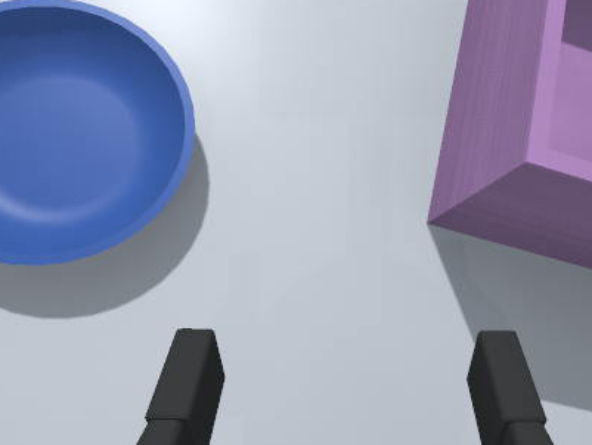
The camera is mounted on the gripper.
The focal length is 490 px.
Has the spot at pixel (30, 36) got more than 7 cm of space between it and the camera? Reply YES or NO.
YES.
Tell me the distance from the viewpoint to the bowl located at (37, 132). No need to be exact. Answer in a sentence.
The bowl located at (37, 132) sits about 17 cm away.
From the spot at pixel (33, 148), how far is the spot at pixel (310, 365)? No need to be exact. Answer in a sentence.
That's roughly 11 cm.
